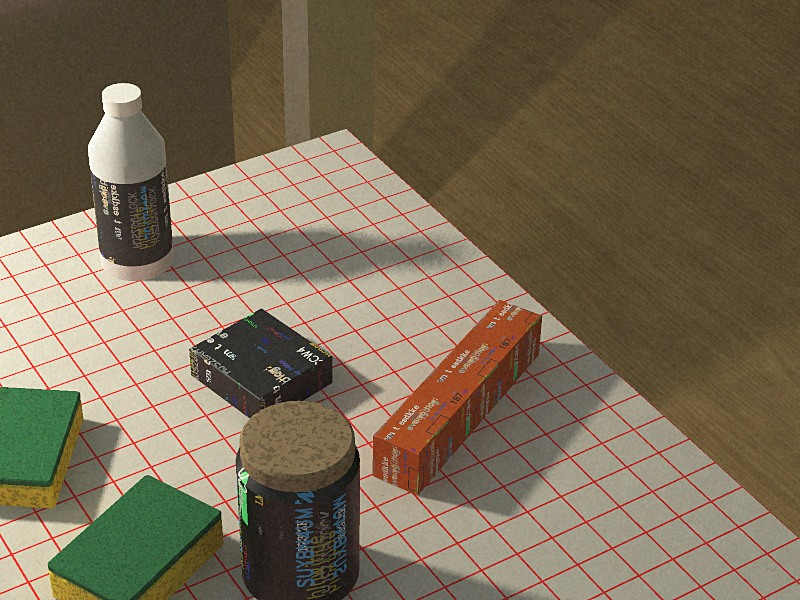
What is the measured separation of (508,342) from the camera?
127.5 centimetres

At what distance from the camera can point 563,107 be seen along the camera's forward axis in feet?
11.21

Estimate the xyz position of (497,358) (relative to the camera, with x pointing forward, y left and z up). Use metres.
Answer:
(1.260, -0.073, -0.044)

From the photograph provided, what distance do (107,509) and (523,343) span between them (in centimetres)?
34.3

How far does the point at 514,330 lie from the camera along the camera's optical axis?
4.221ft

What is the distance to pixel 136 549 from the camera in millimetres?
1112

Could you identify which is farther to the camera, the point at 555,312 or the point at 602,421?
the point at 555,312

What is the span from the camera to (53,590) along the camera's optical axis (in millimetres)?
1113

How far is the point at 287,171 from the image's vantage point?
5.010 ft

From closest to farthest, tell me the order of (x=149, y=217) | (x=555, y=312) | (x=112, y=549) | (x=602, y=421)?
(x=112, y=549)
(x=602, y=421)
(x=149, y=217)
(x=555, y=312)

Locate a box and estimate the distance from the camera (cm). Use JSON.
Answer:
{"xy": [456, 397], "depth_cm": 122.4}

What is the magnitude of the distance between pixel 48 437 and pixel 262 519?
22.0 cm

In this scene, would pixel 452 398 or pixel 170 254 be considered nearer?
pixel 452 398

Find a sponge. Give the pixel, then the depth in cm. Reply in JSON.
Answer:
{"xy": [138, 546], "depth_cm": 111.4}

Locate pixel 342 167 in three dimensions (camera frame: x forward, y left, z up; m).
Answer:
(1.534, 0.052, 0.120)

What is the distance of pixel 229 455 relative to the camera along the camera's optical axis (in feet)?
4.04

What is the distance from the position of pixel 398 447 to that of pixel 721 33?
2.67m

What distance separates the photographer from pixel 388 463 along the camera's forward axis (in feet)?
3.93

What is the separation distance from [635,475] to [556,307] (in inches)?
66.25
